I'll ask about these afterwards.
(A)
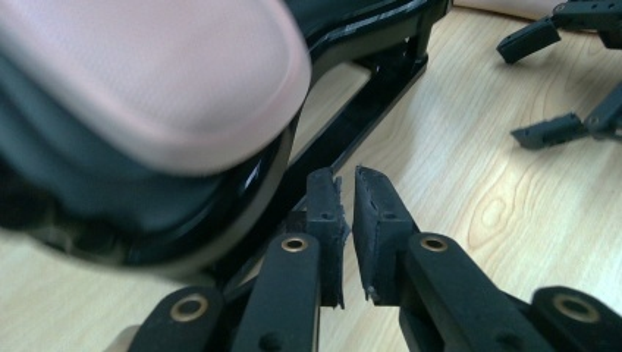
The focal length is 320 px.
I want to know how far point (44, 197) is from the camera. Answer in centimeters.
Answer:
Roughly 9.5 centimeters
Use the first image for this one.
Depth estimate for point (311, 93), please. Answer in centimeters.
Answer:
Roughly 28.5 centimeters
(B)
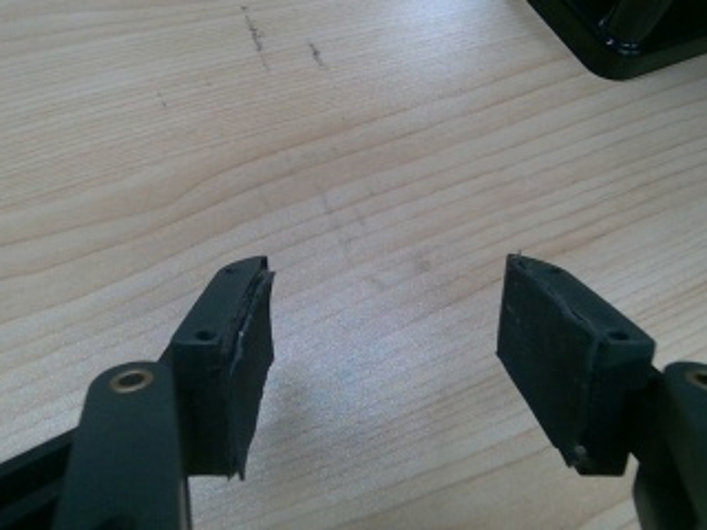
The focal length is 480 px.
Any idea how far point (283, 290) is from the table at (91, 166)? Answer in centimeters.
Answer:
Roughly 8.4 centimeters
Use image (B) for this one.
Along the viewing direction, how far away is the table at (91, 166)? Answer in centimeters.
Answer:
Roughly 16.5 centimeters
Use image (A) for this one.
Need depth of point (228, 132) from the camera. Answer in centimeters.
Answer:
Roughly 11.2 centimeters
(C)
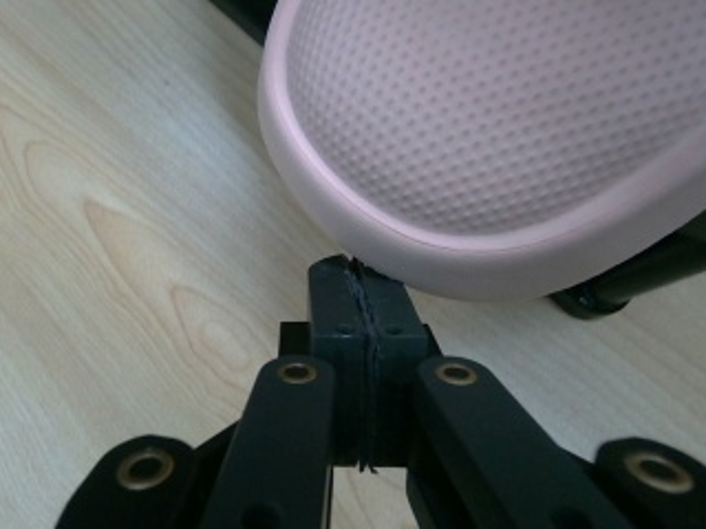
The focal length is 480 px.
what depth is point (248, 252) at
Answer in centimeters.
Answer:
Roughly 19.6 centimeters
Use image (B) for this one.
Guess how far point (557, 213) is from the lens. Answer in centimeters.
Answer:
Roughly 16.5 centimeters
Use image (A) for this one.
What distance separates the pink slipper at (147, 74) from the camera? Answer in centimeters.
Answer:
Roughly 10.8 centimeters
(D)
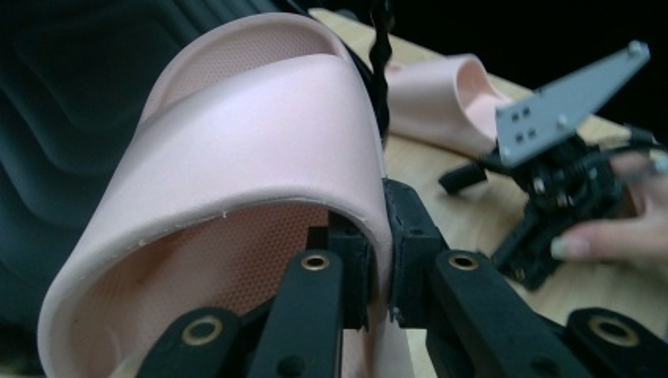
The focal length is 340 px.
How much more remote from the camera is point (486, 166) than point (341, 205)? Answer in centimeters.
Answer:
Roughly 22.5 centimeters
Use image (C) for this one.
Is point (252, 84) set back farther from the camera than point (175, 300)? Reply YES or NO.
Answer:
YES
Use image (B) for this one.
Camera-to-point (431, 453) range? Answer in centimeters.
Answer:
Roughly 12.9 centimeters
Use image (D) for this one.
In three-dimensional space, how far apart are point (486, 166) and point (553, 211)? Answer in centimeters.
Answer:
Roughly 8.2 centimeters
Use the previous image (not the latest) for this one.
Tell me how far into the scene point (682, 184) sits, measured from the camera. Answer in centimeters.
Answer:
Roughly 8.3 centimeters
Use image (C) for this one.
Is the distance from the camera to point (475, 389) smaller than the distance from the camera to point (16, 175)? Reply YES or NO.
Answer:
YES
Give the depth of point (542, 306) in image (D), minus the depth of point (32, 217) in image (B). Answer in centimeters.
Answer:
11.0 centimeters
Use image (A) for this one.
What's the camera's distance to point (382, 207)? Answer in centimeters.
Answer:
Roughly 8.3 centimeters
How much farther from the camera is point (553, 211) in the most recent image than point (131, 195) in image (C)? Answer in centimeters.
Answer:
3.3 centimeters
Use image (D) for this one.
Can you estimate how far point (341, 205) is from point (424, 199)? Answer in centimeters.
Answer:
Roughly 27.1 centimeters
